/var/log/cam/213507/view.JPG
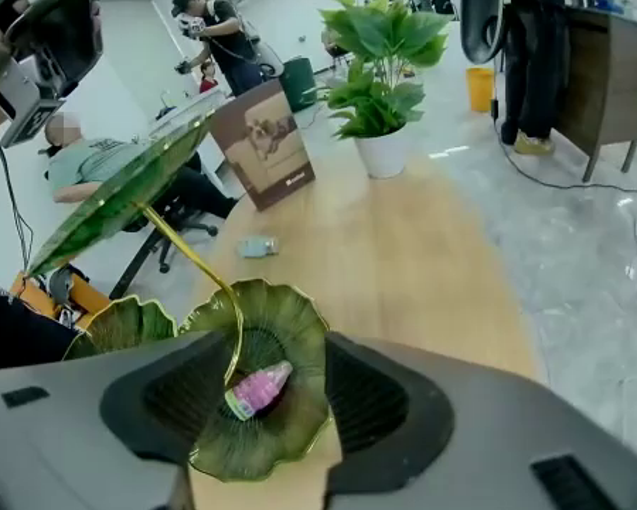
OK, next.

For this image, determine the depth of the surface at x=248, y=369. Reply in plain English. Approximately 25.7 centimetres.
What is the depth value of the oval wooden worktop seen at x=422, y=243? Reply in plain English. I'd estimate 30.5 centimetres.
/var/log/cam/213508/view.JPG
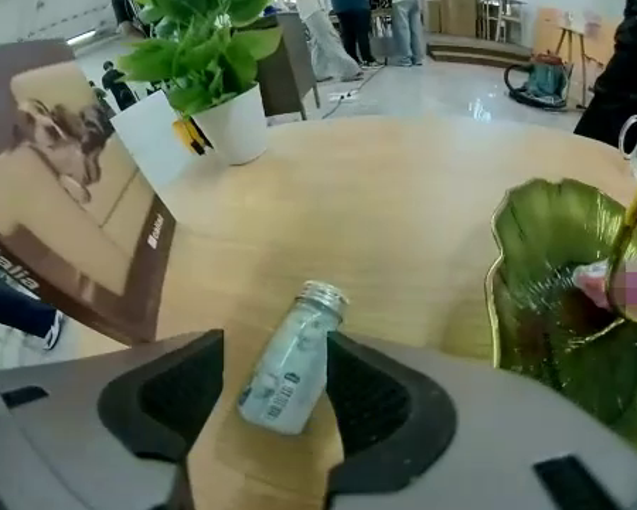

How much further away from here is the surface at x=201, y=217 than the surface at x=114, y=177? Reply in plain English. 10.3 centimetres.
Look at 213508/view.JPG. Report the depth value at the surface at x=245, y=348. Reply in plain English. It's about 14.7 centimetres away.
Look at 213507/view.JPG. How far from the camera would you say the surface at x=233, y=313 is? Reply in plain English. I'd say 30.0 centimetres.
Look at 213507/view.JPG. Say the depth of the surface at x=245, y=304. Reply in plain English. Looks like 30.3 centimetres.
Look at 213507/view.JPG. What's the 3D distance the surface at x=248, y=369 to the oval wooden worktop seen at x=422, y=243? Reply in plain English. About 29.1 centimetres, straight-line.
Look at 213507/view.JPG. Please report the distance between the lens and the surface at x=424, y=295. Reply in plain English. 26.3 centimetres from the camera.
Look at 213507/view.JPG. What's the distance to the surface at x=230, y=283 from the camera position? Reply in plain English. 37.5 centimetres or so.
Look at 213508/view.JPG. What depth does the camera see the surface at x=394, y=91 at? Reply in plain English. I'd say 152.8 centimetres.
